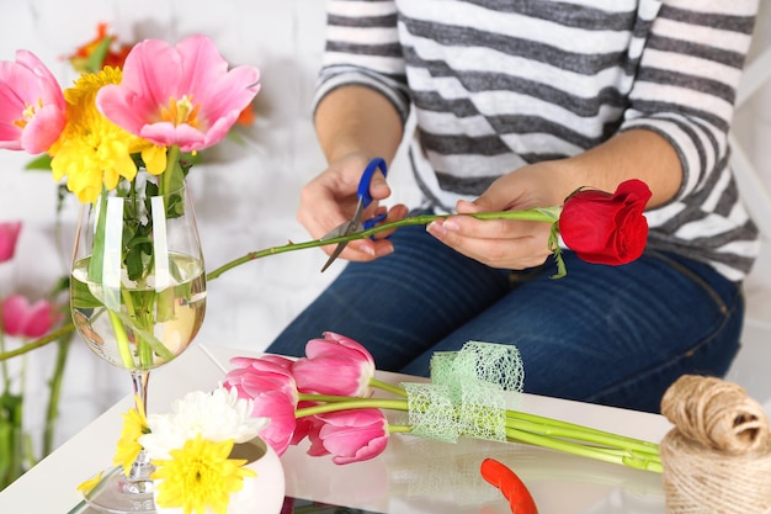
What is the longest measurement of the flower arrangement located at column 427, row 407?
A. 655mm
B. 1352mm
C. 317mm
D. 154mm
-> C
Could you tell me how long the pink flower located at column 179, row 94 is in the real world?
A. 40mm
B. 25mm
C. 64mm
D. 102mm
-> D
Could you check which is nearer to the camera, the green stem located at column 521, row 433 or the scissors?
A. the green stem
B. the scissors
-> A
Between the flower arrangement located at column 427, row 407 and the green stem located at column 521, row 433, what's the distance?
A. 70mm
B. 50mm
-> A
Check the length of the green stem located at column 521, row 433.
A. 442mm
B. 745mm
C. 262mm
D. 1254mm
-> C
